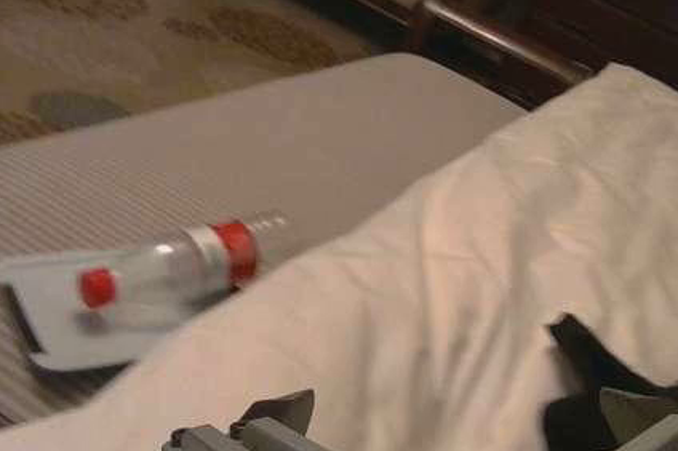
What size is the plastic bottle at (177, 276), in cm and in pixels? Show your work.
Actual size ≈ 19.3 cm
Edge pixels: (93, 309), (292, 233)
Size in the image = √((292 − 93)² + (309 − 233)²) = 213 px
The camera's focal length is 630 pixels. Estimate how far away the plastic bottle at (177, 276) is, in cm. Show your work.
Depth = focal length × actual size ÷ size in the image = 630 × 19.3 ÷ 213 = 57.1 cm
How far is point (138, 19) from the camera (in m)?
2.232
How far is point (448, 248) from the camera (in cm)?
50.1
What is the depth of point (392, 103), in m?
1.232
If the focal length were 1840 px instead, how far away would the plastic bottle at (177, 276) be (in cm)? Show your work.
Depth = focal length × actual size ÷ size in the image = 1840 × 19.3 ÷ 213 = 166.7 cm
